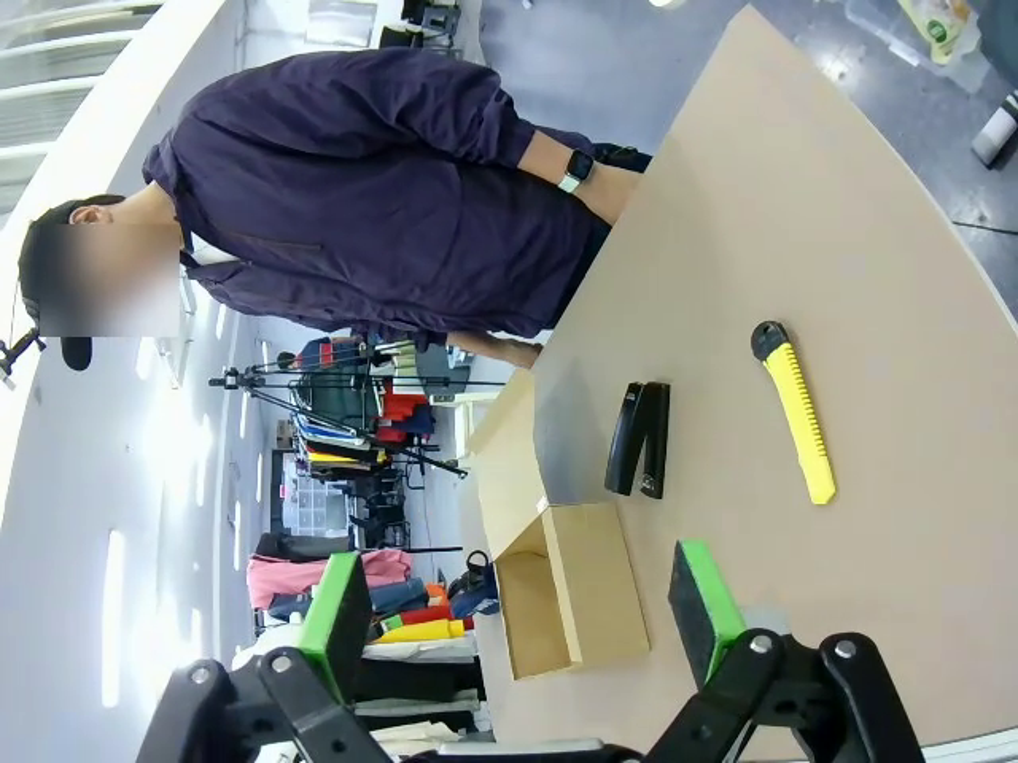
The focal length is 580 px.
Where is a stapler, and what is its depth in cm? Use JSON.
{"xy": [640, 439], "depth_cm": 55.8}
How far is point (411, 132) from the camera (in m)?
0.652
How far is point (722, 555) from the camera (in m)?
0.476
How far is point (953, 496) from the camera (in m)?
0.269
